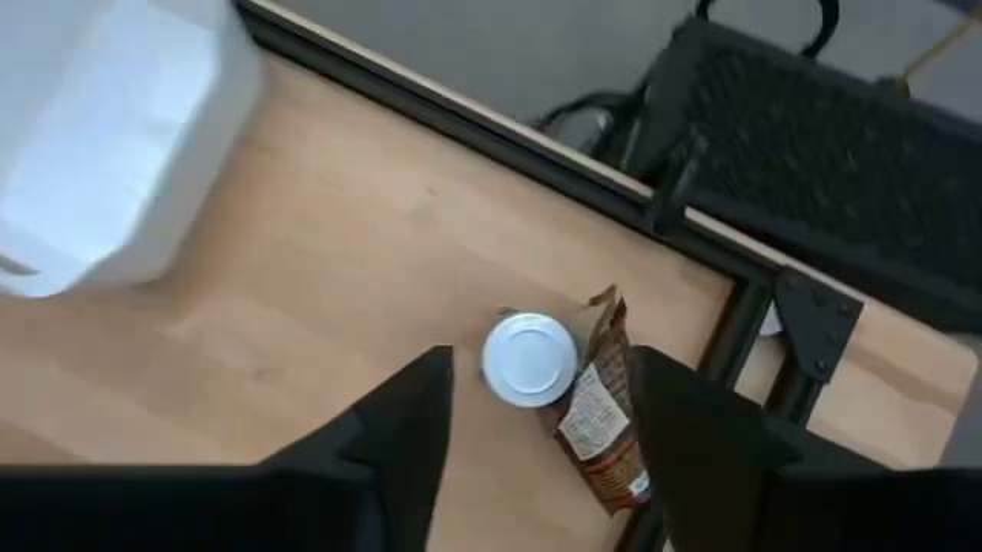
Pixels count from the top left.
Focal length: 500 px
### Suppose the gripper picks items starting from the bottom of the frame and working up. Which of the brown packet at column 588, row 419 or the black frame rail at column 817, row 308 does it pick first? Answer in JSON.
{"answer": "the brown packet"}

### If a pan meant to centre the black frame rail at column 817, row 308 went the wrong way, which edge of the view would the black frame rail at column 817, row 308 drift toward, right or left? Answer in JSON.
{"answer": "right"}

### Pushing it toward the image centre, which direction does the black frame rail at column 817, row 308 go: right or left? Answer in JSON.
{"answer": "left"}

